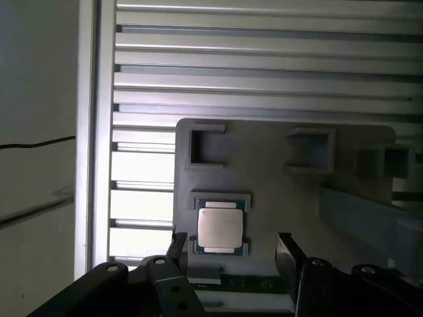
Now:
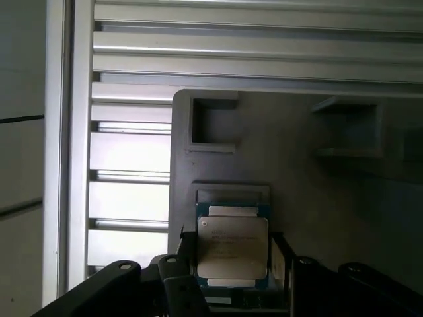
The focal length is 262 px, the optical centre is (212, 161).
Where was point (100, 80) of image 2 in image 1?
[119, 110]
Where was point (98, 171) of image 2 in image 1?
[117, 181]
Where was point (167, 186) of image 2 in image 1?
[172, 194]
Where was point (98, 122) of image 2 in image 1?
[118, 143]
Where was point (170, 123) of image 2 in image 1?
[174, 144]
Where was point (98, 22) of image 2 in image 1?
[117, 65]
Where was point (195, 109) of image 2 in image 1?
[194, 137]
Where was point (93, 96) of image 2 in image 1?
[114, 123]
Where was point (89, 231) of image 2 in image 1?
[110, 229]
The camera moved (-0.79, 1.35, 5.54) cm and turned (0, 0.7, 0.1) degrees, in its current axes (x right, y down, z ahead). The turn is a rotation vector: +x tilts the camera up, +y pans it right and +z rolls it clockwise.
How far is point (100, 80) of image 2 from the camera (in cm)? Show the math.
Same point in image 1: (119, 110)
Lens distortion: small
Corrected for the turn = (119, 110) rotated by (0, -0.7, -0.1) degrees = (115, 110)
Shift in y = 110 − 80 = 30 px
Pixels from centre = 110 − 161 = -51 px
Depth = (focal length × move down − pixels from centre × move ahead) / shift = (262 × 1.35 − (-51) × 5.54) / 30 = (353.7 − (-282.54)) / 30 = 636.24 / 30 = 21.2 cm
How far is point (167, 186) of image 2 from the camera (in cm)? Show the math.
Same point in image 1: (172, 194)
Lens distortion: small
Corrected for the turn = (172, 194) rotated by (0, -0.7, -0.1) degrees = (169, 194)
Shift in y = 194 − 186 = 8 px, too small to triangulate
Depth by eye ≈ 20.9 cm
